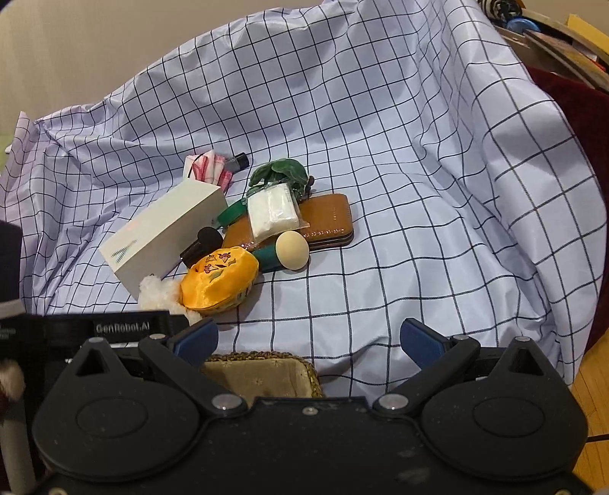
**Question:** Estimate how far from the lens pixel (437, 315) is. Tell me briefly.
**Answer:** Close to 0.230 meters.

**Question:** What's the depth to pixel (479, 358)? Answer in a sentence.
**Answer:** I'd say 0.077 meters.

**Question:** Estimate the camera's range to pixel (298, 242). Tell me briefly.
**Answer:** Looks like 0.273 meters.

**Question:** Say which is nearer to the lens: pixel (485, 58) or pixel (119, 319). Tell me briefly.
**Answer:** Should be pixel (119, 319).

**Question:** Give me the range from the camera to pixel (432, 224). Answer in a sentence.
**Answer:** Pixel (432, 224) sits about 0.284 meters away.

